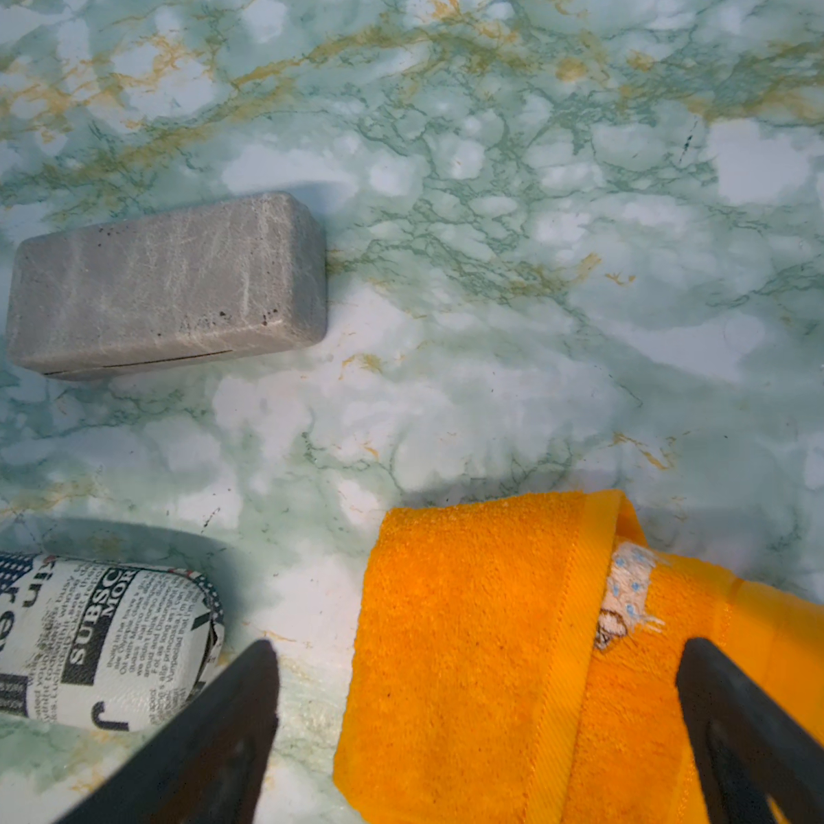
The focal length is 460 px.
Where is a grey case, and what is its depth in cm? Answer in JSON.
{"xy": [168, 285], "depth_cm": 22.6}
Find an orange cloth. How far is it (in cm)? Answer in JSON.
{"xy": [482, 643], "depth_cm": 17.1}
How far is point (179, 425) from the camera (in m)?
0.24
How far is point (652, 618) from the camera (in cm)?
16.1
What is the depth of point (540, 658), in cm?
16.5
